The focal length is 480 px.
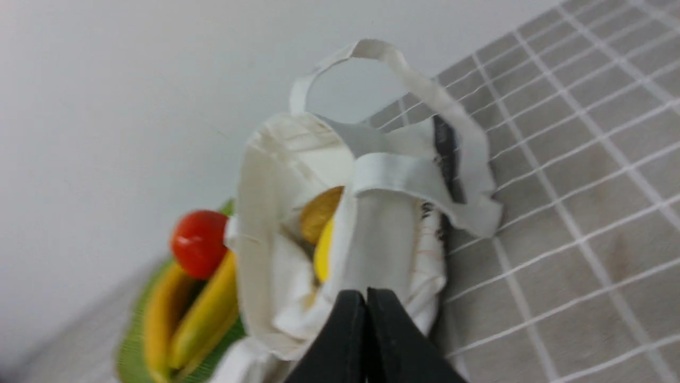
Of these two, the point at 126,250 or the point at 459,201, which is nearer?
the point at 459,201

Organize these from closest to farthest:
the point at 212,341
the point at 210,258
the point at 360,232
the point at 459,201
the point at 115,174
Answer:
1. the point at 360,232
2. the point at 459,201
3. the point at 212,341
4. the point at 210,258
5. the point at 115,174

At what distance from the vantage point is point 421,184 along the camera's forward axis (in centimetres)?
28.3

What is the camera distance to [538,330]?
0.894ft

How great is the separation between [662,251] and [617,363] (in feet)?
0.22

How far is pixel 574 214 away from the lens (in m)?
0.31

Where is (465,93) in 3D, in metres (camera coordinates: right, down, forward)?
(0.116, -0.108, 0.489)

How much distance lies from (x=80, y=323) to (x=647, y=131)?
917mm

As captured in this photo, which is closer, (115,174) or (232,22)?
(232,22)

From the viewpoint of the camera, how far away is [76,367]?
0.76 meters

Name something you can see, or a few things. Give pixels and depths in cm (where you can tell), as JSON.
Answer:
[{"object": "kiwi", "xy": [319, 213], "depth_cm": 41.9}, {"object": "lemon", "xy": [322, 255]}, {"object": "bag", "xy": [382, 250], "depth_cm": 29.6}]

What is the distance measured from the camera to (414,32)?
1.697 feet

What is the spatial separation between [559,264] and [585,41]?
23.2cm

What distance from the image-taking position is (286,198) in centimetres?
46.7

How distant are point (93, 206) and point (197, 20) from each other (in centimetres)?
34.1

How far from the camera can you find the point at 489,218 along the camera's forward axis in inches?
13.12

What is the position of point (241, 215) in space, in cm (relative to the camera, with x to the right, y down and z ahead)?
(-9.4, 1.3, 42.0)

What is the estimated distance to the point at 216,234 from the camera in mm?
533
